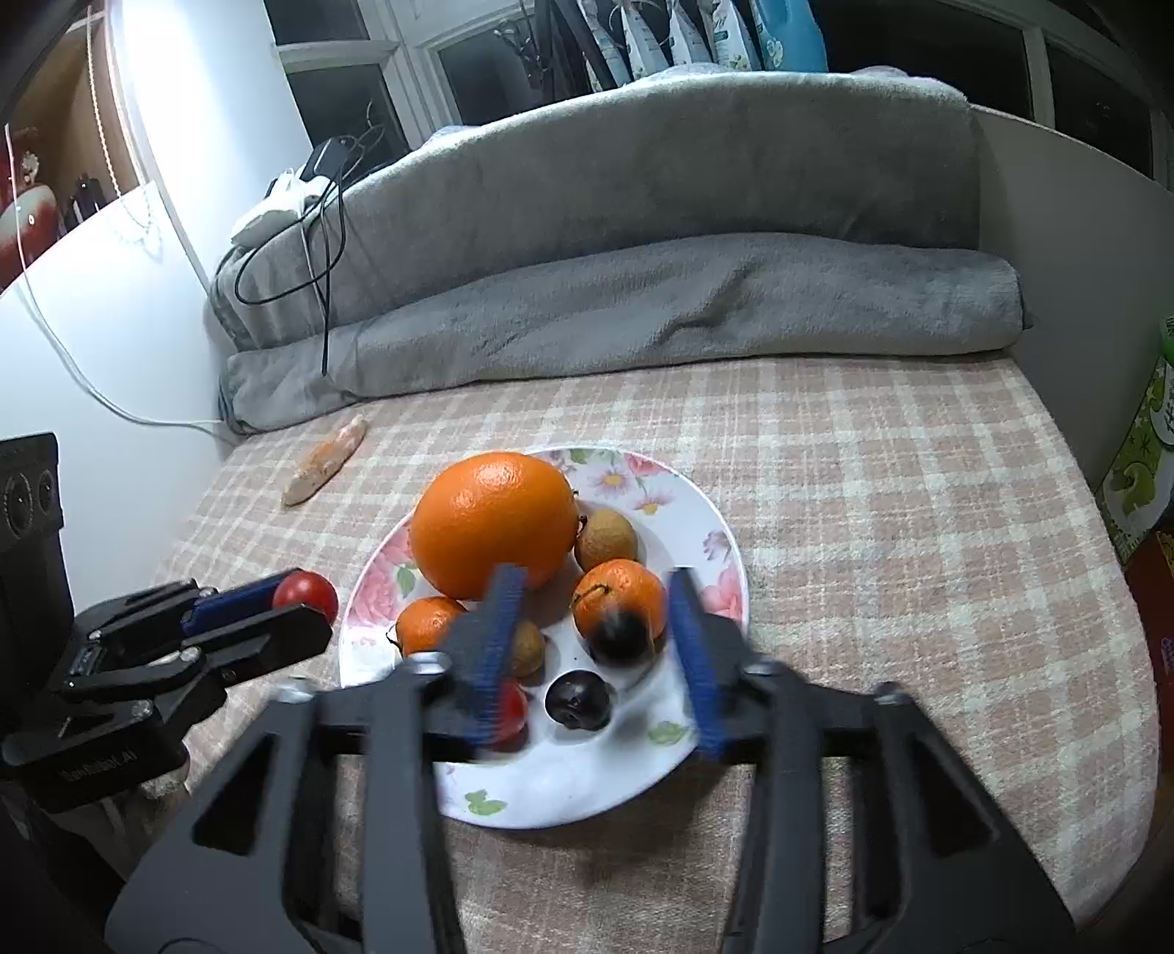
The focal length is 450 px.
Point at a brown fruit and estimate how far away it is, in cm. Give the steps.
Pixel: (604, 539)
Edges: (575, 543), (634, 530)
Apparent span = √((634 - 575)² + (543 - 530)²) = 60 px
Physical span ≈ 2.6 cm
Depth = focal length × physical span / apparent span = 450 × 2.6 / 60 = 19.5 cm
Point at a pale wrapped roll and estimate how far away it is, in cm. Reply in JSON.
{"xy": [326, 470], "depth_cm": 32.9}
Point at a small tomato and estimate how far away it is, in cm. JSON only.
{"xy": [513, 709], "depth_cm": 14.2}
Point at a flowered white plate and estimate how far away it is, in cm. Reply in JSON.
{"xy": [588, 804], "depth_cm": 10.8}
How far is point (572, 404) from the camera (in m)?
0.314
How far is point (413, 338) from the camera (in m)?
0.354
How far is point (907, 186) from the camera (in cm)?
21.5
